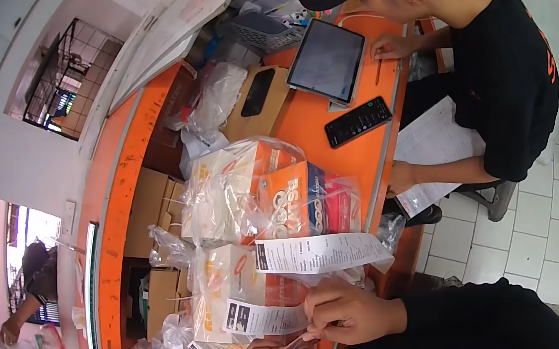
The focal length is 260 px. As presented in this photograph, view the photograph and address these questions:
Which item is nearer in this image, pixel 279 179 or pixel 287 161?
pixel 279 179

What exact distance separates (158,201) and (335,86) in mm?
563

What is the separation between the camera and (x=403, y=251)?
0.974m

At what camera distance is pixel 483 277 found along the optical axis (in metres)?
0.808

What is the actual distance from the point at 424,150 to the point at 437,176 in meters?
0.087

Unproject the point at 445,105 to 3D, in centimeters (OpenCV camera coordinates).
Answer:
(41.3, -19.2, 54.6)

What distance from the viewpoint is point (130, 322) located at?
59.4 centimetres

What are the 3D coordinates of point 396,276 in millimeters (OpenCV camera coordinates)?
(500, 442, 972)

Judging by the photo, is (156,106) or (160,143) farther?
(160,143)

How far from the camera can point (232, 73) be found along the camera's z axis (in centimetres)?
73.9

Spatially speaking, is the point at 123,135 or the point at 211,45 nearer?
the point at 123,135

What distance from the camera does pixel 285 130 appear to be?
75.1 cm

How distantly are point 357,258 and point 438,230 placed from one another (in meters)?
0.914

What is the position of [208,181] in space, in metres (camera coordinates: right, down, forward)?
(-0.134, 0.011, 0.475)

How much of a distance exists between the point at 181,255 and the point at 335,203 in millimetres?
450

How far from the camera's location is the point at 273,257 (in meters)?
0.392

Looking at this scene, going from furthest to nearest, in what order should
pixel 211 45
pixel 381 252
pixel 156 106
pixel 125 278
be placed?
1. pixel 211 45
2. pixel 125 278
3. pixel 156 106
4. pixel 381 252

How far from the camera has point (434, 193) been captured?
0.568 m

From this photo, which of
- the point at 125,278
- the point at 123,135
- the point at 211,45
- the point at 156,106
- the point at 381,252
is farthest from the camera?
the point at 211,45

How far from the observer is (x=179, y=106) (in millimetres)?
970

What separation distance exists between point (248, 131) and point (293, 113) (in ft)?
0.478

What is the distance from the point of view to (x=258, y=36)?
32.08 inches

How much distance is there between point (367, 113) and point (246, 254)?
40.9 centimetres
